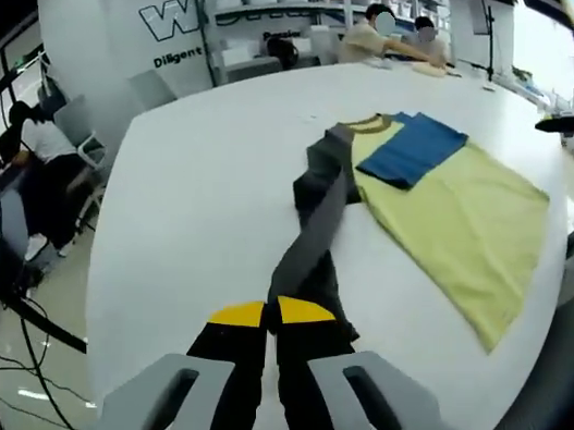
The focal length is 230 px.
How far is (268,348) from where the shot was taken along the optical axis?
16.6 cm

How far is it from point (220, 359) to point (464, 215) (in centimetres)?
31.4

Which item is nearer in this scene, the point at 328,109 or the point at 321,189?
the point at 321,189

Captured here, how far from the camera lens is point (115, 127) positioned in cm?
164.1

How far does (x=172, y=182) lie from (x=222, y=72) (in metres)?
1.746

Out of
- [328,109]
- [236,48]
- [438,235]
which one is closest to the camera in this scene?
[438,235]

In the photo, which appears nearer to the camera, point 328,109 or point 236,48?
point 328,109

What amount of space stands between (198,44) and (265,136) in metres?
2.270

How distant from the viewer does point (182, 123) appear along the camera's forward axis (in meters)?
0.560

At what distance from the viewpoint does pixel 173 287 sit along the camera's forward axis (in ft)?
0.704

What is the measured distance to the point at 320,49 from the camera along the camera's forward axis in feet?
4.749

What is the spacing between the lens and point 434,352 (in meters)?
0.144

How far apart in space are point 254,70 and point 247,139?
199.1 cm

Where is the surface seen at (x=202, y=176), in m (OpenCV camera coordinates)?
(-0.138, -0.061, 0.355)

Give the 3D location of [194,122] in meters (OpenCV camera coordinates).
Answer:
(-0.246, -0.246, 0.548)

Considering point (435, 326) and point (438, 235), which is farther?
point (438, 235)

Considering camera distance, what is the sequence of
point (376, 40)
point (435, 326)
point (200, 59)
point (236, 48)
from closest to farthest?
point (435, 326)
point (376, 40)
point (236, 48)
point (200, 59)

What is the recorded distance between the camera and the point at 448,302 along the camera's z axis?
17.3 centimetres

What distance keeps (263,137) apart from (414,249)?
0.337 m

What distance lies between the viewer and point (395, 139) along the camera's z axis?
1.233ft

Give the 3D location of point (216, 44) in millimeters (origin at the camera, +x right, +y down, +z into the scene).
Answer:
(-560, -1392, 1446)

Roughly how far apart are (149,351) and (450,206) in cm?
38.3

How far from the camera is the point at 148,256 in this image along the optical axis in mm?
245
